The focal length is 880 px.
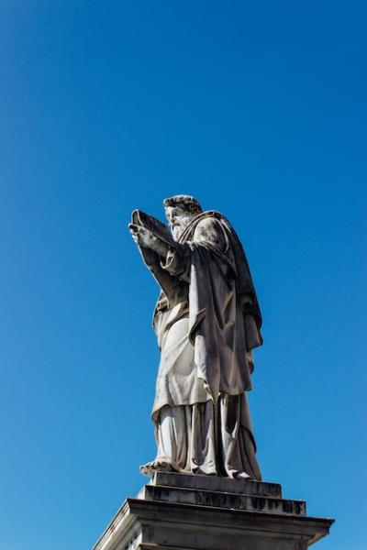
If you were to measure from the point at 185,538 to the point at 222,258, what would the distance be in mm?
4034

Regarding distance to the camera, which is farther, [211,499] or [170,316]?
[170,316]

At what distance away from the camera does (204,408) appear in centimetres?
1143

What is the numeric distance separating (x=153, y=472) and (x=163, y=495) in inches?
21.8

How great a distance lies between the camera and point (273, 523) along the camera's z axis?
10.5m

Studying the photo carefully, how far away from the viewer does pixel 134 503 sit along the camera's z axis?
9953mm

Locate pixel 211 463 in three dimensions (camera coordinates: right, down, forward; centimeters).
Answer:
(35, 236, 1101)

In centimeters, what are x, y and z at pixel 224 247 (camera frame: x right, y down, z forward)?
(59, -39, 1266)

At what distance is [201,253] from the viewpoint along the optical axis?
40.4ft

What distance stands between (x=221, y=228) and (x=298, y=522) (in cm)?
439

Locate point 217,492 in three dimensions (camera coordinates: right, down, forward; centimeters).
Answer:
(41, 260, 1053)

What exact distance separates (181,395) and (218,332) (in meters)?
1.03

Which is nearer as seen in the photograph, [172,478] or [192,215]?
[172,478]

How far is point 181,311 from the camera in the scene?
482 inches

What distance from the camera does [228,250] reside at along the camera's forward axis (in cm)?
1263

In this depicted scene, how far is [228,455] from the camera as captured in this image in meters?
11.1

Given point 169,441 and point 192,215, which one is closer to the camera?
point 169,441

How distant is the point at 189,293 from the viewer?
39.8 ft

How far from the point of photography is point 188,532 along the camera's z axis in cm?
1015

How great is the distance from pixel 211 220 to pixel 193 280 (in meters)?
1.32

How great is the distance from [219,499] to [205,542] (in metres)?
0.55
